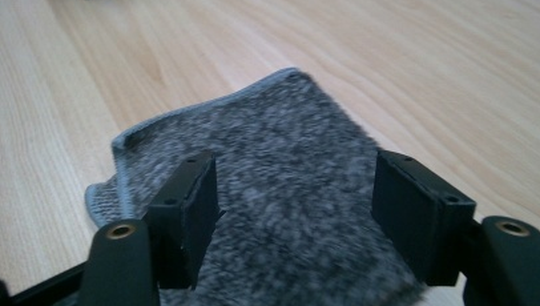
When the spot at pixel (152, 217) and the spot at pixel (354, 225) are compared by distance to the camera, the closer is the spot at pixel (152, 217).
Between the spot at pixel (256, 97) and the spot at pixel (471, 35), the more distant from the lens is the spot at pixel (471, 35).
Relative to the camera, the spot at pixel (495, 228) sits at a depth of 6.3cm.
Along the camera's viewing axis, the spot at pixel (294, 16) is 25.3cm out.
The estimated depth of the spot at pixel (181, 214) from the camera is 6.7cm.
